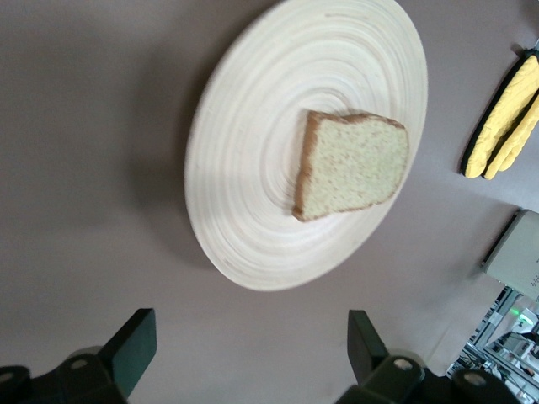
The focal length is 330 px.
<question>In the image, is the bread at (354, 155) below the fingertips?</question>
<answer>No.</answer>
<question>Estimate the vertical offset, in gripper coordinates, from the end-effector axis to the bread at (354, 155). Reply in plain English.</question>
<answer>For the arm to point straight at the bread at (354, 155), its up/down shift in the gripper's own frame is 10.0cm up.</answer>
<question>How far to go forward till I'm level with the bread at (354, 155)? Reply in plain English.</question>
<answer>Measured along the approach axis, the fingertips are short of the bread at (354, 155) by 20.7cm.</answer>
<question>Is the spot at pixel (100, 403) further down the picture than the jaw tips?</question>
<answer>Yes.</answer>
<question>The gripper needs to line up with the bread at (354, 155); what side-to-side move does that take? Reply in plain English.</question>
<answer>For the fingers to line up with the bread at (354, 155), the hand should shift 10.2cm right.</answer>
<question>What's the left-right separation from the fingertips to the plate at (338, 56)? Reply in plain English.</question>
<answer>Relative to the jaws, the side-to-side position of the plate at (338, 56) is 7.2cm right.</answer>
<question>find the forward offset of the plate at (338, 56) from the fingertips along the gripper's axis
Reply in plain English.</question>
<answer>The along-axis distance from the fingertips to the plate at (338, 56) works out to 16.0cm.</answer>
